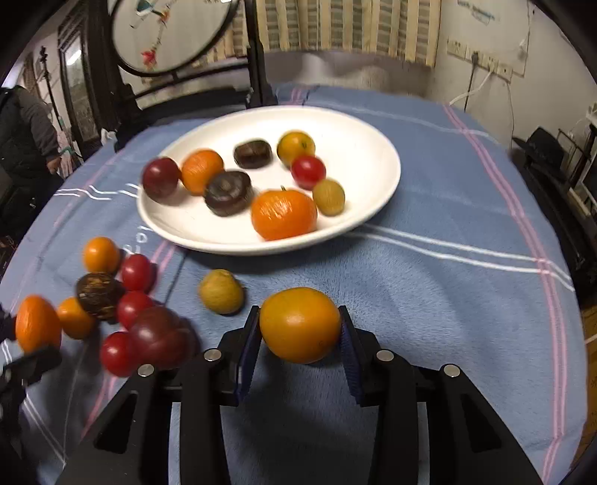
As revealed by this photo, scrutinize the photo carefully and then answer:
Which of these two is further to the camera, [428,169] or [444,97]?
[444,97]

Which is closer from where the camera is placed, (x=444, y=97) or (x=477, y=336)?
(x=477, y=336)

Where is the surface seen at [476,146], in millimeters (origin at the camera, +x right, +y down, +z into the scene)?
(293, -179, 265)

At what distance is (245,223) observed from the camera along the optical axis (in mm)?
180

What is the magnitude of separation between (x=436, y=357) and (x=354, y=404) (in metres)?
0.057

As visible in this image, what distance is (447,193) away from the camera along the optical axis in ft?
0.662

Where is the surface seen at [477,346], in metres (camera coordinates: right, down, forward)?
(0.116, 0.061, 0.108)

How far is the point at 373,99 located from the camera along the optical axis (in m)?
0.395

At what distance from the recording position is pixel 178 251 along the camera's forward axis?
0.169m

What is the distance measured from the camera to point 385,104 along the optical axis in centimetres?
37.9

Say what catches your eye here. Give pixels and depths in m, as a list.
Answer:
- yellow-orange fruit (300, 325): 0.097 m
- small yellowish fruit (221, 291): 0.127 m

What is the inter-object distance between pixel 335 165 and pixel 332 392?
20.6cm

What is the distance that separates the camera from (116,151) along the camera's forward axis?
0.352 metres

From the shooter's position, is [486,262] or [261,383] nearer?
[261,383]

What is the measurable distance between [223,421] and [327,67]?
1.117 m

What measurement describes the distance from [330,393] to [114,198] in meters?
0.330

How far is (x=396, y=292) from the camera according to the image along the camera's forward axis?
5.57 inches

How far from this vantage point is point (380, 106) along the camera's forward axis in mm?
366
